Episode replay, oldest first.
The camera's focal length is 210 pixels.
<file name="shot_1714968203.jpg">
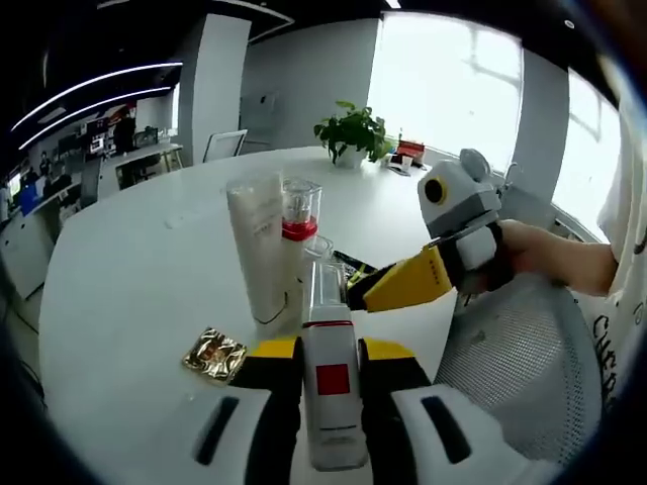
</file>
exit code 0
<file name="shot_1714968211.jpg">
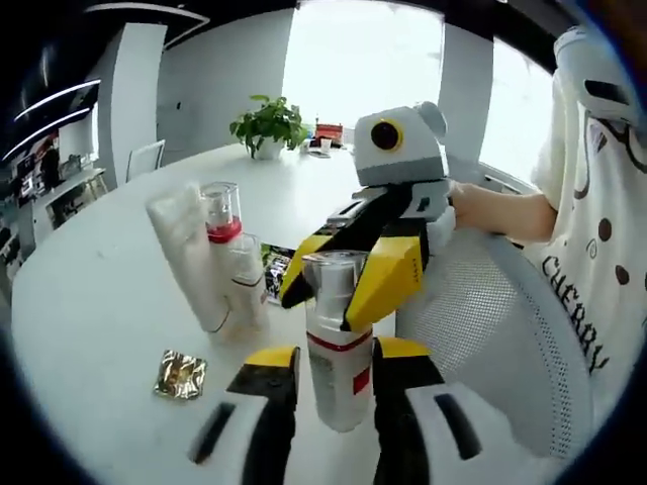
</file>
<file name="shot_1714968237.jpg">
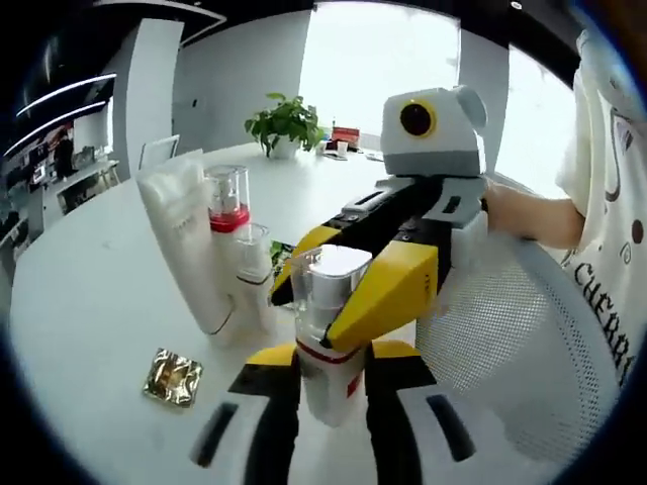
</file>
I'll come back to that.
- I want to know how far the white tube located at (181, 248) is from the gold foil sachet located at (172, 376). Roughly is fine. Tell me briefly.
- Roughly 15 centimeters in a straight line.
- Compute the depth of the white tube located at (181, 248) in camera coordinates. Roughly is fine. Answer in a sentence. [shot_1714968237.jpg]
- The depth is 12 centimeters.
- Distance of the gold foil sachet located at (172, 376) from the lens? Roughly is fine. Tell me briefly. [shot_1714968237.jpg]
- Roughly 14 centimeters.
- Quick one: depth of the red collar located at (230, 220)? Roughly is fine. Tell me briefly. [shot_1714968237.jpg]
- 16 centimeters.
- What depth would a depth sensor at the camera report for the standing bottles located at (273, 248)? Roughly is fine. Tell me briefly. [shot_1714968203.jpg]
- Somewhere near 18 centimeters.
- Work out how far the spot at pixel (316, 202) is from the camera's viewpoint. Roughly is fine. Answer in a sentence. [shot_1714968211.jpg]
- The camera is 57 centimeters from the spot at pixel (316, 202).
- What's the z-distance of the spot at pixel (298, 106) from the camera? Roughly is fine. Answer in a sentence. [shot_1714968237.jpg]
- It's about 87 centimeters away.
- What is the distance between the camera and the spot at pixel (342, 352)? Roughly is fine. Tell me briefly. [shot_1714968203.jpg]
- Roughly 9 centimeters.
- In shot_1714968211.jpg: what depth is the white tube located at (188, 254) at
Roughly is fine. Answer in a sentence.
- I'd say 14 centimeters.
